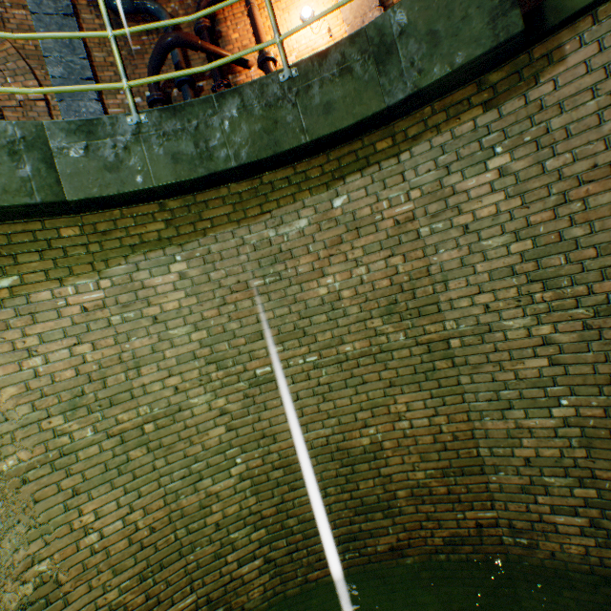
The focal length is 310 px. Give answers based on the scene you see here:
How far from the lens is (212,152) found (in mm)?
2836

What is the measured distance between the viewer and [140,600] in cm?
283

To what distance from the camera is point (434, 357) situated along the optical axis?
9.84 ft

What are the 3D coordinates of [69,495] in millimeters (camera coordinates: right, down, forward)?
(-2070, 1668, 2676)

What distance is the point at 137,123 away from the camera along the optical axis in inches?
109

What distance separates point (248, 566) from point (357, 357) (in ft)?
8.07

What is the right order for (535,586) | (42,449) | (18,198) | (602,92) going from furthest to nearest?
(535,586) → (42,449) → (18,198) → (602,92)

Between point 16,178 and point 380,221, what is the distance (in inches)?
123

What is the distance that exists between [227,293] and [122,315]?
1.02m

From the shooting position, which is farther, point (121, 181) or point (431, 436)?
point (431, 436)

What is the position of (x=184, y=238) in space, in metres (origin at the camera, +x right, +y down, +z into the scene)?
(-1.25, -0.69, 3.15)

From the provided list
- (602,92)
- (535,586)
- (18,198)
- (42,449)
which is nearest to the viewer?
(602,92)

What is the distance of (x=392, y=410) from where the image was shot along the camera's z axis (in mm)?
3174

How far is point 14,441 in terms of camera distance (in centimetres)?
254

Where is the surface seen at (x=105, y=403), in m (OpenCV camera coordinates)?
(-1.87, 0.92, 2.86)

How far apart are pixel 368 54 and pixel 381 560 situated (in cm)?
493

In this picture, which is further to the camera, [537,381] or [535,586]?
[535,586]

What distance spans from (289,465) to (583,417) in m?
2.71

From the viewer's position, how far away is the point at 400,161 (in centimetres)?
289

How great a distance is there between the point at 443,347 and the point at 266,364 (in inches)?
70.2

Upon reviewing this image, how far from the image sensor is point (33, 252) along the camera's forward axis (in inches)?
107

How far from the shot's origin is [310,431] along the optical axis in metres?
3.29
